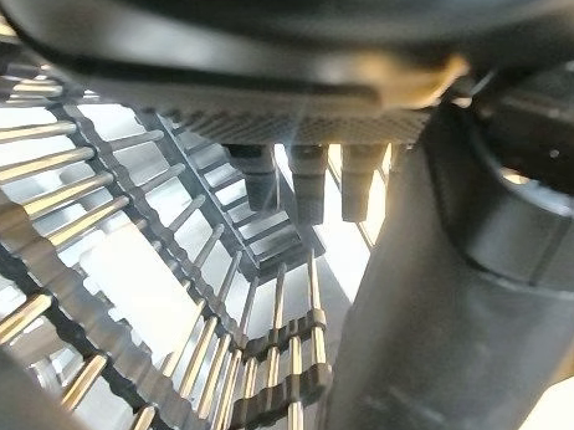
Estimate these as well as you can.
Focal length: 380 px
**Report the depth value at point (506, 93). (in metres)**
Its depth is about 0.049 metres.

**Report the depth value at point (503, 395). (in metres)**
Its depth is about 0.054 metres.

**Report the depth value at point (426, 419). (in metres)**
Its depth is about 0.061 metres.

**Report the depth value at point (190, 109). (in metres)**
Its depth is about 0.073 metres.

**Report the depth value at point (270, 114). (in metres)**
Its depth is about 0.071 metres.

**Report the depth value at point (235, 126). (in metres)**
Its depth is about 0.080 metres.

